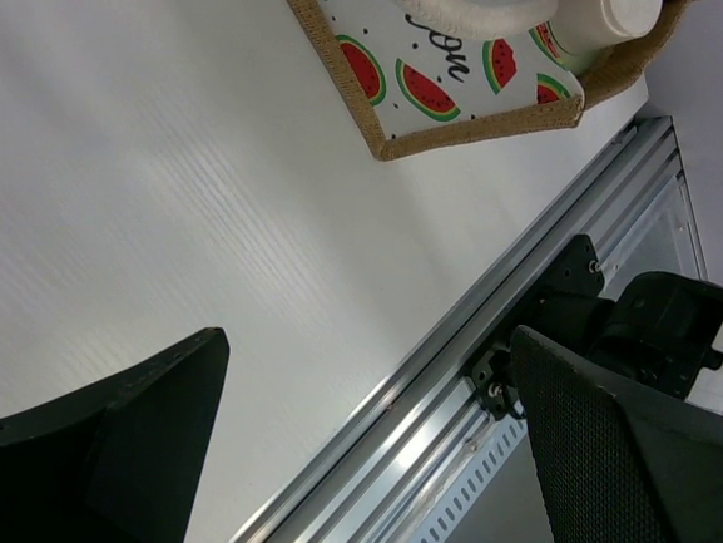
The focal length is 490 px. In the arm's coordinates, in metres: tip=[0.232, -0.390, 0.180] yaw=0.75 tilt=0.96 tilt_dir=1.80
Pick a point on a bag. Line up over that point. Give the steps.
Bag: pixel (422, 88)
Going straight down, the gripper lands at: (204, 292)
Error right in the picture ≈ 0.110 m
Error up in the picture ≈ 0.116 m
Picture right, in the arm's axes = (cos(yaw), sin(yaw)) = (cos(0.75), sin(0.75)) = (0.732, 0.682)
Picture up, in the arm's axes = (-sin(yaw), cos(yaw)) = (-0.682, 0.732)
Move = error right × picture right + error up × picture up = 0.110 × (0.732, 0.682) + 0.116 × (-0.682, 0.732) = (0.001, 0.160) m
New position = tip + move = (0.232, -0.390) + (0.001, 0.160) = (0.233, -0.230) m
Length of the move = √(0.001² + 0.160²) = 0.160 m
Lined up to begin with (within 0.02 m)? 0.160 ≥ 0.02, so no
